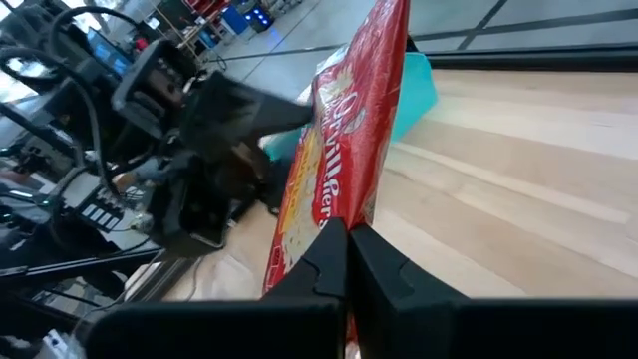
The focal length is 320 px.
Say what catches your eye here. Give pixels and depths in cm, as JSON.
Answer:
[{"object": "popcorn bag", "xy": [339, 171], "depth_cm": 11.7}]

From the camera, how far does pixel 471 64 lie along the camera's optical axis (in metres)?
0.46

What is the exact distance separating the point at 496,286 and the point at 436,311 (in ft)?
0.87

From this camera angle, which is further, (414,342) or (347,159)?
(347,159)

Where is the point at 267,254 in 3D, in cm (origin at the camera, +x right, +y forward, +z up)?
(-7.5, 48.4, -11.5)

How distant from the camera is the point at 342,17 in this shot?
12.404 ft

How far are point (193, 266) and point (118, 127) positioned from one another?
15.91 inches

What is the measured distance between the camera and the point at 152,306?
0.113 feet

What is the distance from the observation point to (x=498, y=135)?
36.1cm

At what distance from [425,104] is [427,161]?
100 millimetres

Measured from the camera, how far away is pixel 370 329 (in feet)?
0.25

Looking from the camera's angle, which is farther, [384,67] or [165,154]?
[165,154]

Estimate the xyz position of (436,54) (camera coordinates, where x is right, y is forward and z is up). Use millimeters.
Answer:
(188, 514, 197)

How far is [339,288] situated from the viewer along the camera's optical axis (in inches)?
2.43

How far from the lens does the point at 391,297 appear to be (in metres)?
0.06

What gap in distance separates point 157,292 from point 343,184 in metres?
0.60

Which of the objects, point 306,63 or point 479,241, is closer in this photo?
point 479,241

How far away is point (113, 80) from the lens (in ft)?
0.83
